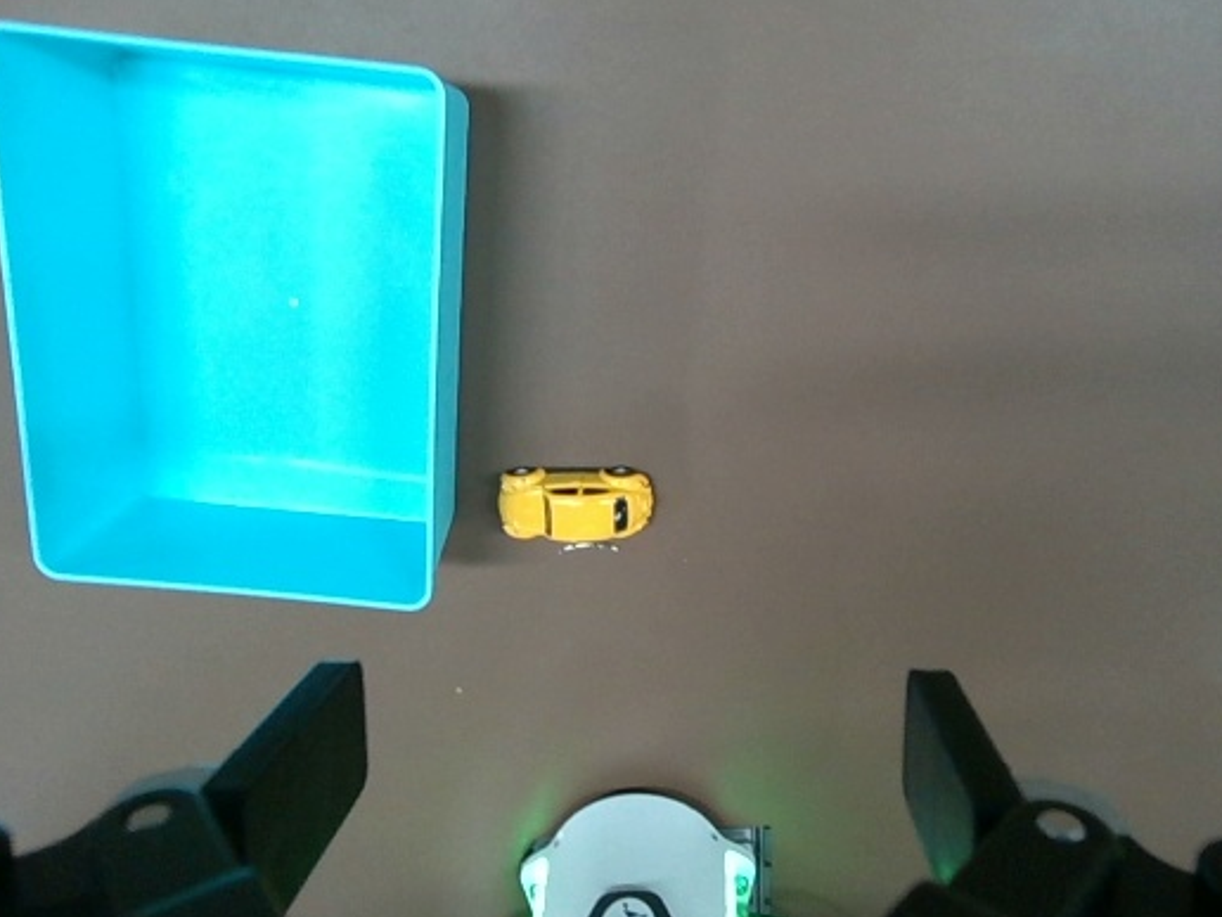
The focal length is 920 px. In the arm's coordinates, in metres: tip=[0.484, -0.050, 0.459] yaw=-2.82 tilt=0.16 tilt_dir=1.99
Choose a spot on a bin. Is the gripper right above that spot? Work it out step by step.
Bin: pixel (448, 328)
Going straight down, the gripper lands at: (667, 297)
Offset right in the picture ≈ -0.136 m
Offset up in the picture ≈ -0.009 m
Picture right, in the arm's axes = (cos(yaw), sin(yaw)) = (cos(-2.82), sin(-2.82)) = (-0.949, -0.316)
Picture up, in the arm's axes = (-sin(yaw), cos(yaw)) = (0.316, -0.949)
Move = offset right × picture right + offset up × picture up = -0.136 × (-0.949, -0.316) + (-0.009) × (0.316, -0.949) = (0.126, 0.052) m
Goal = tip + move = (0.484, -0.050) + (0.126, 0.052) = (0.610, 0.002) m
Length of the move = √(0.126² + 0.052²) = 0.136 m
Lined up (within 0.02 m)? 0.136 ≥ 0.02, so no
